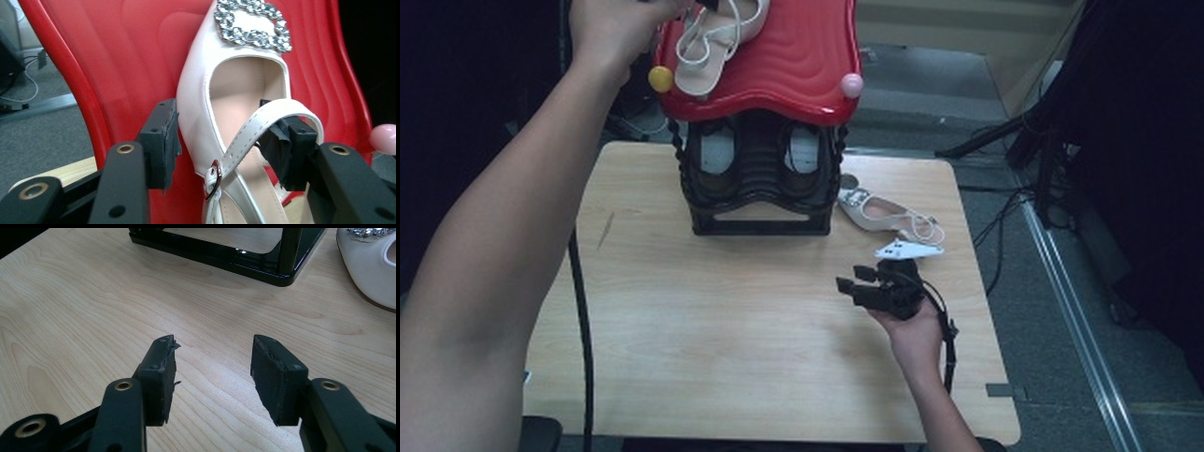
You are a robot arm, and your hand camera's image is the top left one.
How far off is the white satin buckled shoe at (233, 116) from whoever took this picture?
155 mm
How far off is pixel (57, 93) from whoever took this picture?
1243 mm
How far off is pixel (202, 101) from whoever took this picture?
105 mm
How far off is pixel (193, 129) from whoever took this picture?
118 mm
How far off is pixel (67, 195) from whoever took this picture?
62 mm
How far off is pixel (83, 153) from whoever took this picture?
1097 mm
